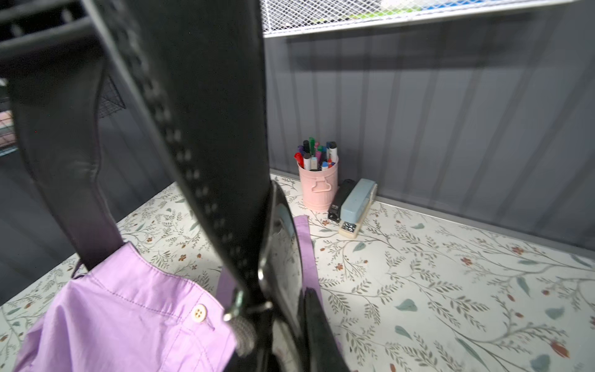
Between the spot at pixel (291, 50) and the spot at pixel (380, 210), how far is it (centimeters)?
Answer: The real-world distance between the spot at pixel (380, 210) and the spot at pixel (291, 50) is approximately 39.6 cm.
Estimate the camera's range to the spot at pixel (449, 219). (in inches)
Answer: Relative to the camera, the spot at pixel (449, 219) sits at a depth of 17.4 in.
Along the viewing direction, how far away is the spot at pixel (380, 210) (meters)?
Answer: Along the camera's viewing axis, the spot at pixel (380, 210) is 0.489 m out.
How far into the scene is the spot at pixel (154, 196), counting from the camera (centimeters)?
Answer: The spot at pixel (154, 196) is at a depth of 72.1 cm.
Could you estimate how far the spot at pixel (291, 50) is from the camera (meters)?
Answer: The spot at pixel (291, 50) has a depth from the camera of 0.464 m.
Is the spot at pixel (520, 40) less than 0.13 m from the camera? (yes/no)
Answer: no
